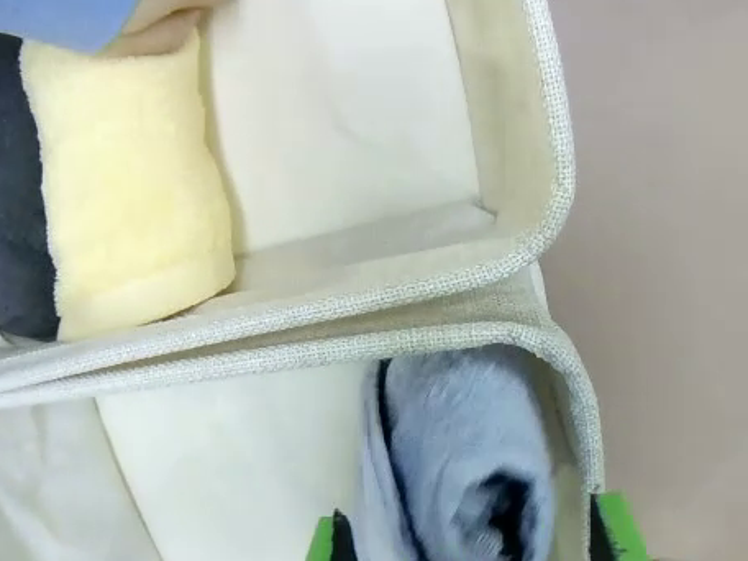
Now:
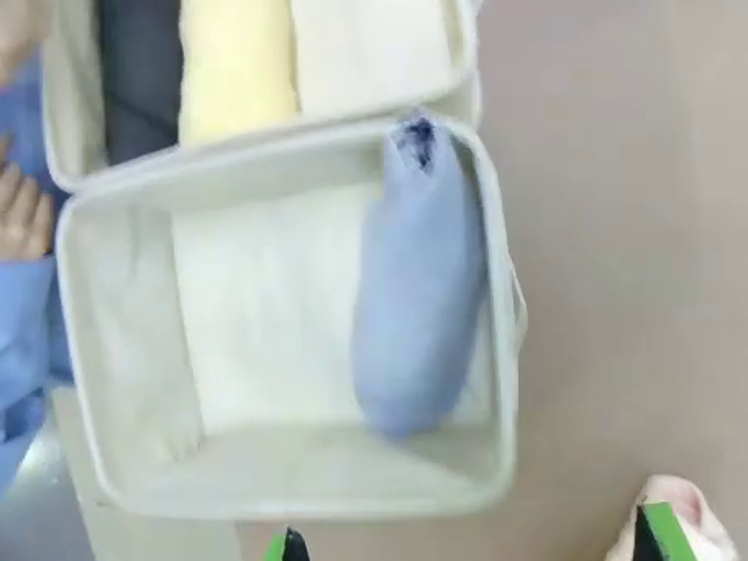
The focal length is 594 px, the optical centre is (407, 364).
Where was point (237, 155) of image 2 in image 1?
[148, 383]
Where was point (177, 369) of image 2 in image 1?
[131, 536]
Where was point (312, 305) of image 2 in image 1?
[293, 458]
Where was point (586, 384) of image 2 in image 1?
[650, 526]
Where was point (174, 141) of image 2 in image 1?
[56, 275]
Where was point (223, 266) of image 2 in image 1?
[164, 408]
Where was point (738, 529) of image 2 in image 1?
out of view
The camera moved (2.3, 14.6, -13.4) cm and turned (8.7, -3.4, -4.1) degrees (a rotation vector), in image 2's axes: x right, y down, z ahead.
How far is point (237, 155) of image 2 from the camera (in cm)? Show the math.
Match in image 1: (148, 383)
Lens distortion: too large to triangulate
Depth ≈ 31.3 cm
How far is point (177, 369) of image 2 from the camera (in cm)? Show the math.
Match in image 1: (131, 536)
Lens distortion: too large to triangulate
Depth ≈ 47.0 cm
